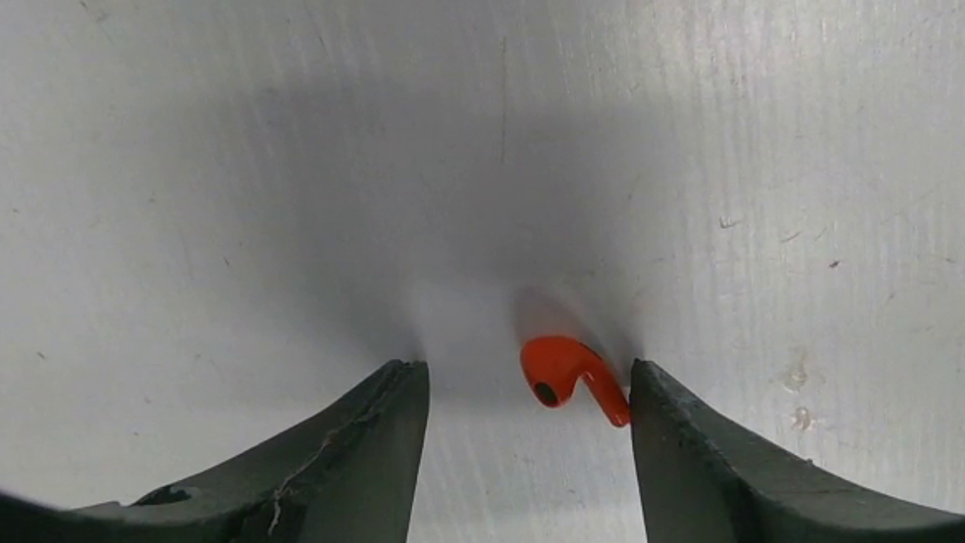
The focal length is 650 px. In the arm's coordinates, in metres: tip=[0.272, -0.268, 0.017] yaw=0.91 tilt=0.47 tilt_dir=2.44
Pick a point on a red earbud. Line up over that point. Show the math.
Red earbud: pixel (553, 361)
Going straight down, the gripper lands at: (524, 370)
Gap right in the picture ≈ 0.007 m
Gap up in the picture ≈ 0.003 m
Picture right, in the arm's axes = (cos(yaw), sin(yaw)) = (cos(0.91), sin(0.91)) = (0.614, 0.790)
Picture up, in the arm's axes = (-sin(yaw), cos(yaw)) = (-0.790, 0.614)
Move = gap right × picture right + gap up × picture up = 0.007 × (0.614, 0.790) + 0.003 × (-0.790, 0.614) = (0.002, 0.007) m
Goal = tip + move = (0.272, -0.268) + (0.002, 0.007) = (0.274, -0.261) m
Length of the move = √(0.002² + 0.007²) = 0.007 m
Lined up to begin with (within 0.02 m)? 0.007 < 0.02, so yes
